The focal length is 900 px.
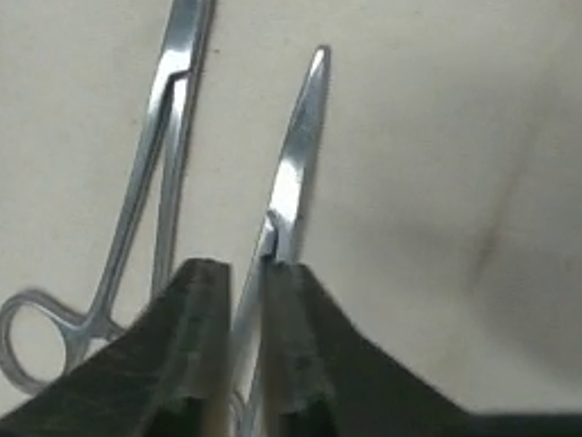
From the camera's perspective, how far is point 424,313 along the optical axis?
180 millimetres

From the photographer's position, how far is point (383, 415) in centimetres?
8.2

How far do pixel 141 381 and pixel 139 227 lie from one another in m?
0.111

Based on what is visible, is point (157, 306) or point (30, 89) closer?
point (157, 306)

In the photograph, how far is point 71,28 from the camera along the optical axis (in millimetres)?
187

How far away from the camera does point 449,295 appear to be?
177mm

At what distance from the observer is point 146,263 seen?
0.202m

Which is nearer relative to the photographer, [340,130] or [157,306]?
[157,306]

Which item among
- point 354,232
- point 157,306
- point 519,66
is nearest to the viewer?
point 157,306

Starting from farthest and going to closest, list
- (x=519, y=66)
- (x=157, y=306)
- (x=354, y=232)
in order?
(x=354, y=232) → (x=519, y=66) → (x=157, y=306)

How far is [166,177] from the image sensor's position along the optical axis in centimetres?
18.8

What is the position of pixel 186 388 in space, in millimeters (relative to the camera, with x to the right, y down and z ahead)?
(-10, 17, 90)

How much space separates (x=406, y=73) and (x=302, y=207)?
0.035 meters

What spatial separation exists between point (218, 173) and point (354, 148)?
0.031 meters

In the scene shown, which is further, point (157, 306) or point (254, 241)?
point (254, 241)

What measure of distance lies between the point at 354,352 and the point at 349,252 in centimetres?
8.2

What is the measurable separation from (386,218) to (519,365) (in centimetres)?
3.8

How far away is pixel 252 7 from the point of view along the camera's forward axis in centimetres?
17.1

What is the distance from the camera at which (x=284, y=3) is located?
0.169 meters

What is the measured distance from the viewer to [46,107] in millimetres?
197

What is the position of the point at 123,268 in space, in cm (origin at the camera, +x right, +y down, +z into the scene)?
(-3.9, 1.1, 20.5)

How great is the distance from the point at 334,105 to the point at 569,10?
46 mm

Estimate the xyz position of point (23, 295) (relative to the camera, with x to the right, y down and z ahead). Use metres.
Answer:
(-0.065, 0.019, 0.217)
